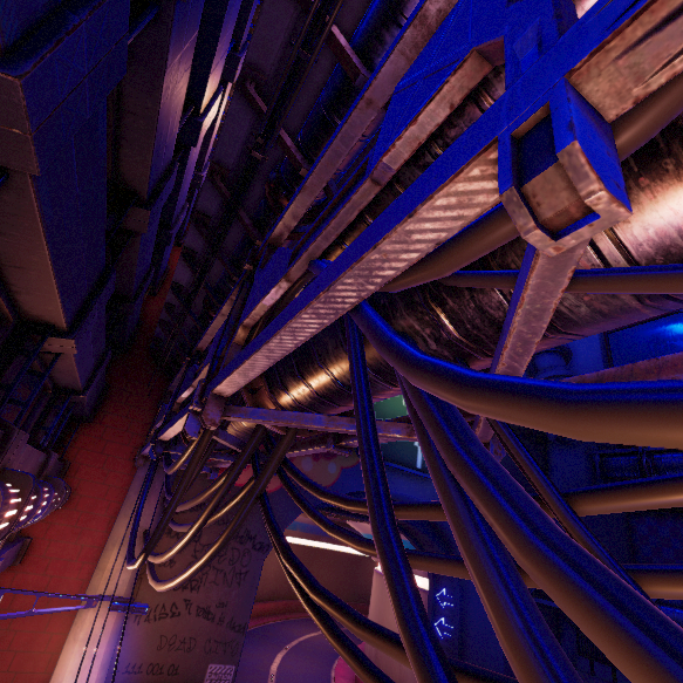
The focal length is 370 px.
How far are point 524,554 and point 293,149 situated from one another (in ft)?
17.8

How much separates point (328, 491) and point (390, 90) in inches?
151

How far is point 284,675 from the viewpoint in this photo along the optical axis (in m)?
29.0

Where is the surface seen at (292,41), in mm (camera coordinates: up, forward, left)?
(3953, 4835, 647)

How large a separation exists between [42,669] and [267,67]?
705 inches

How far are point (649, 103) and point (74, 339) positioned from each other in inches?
295

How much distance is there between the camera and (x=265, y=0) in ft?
14.6

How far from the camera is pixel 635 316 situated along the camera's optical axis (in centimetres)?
194

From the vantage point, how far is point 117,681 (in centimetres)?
1147

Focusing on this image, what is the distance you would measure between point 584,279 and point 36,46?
11.2 feet

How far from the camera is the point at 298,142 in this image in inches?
212

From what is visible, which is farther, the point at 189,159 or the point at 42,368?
the point at 189,159

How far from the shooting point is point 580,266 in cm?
172

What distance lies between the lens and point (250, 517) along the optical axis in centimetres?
1467

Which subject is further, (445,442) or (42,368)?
(42,368)

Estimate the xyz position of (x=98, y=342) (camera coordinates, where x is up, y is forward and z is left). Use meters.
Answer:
(-0.02, 9.42, 6.07)

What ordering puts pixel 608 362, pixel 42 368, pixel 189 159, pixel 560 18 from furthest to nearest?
pixel 608 362
pixel 189 159
pixel 42 368
pixel 560 18

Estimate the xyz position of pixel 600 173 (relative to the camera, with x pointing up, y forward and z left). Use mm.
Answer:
(368, 809, -568)

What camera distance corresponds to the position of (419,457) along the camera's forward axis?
18864 mm

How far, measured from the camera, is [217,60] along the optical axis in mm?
8044

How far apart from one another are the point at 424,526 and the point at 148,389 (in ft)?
53.9

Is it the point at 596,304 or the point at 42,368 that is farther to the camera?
the point at 42,368

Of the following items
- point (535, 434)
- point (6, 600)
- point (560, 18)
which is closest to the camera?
point (560, 18)
